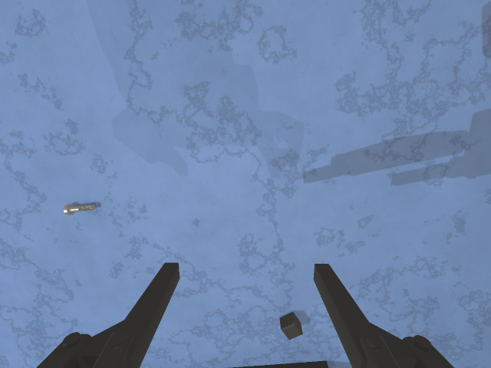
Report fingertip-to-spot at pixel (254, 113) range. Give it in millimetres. 145
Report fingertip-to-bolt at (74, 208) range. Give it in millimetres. 219
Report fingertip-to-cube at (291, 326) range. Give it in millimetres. 181
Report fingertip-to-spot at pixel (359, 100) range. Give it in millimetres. 179
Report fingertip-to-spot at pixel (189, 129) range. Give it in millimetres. 151
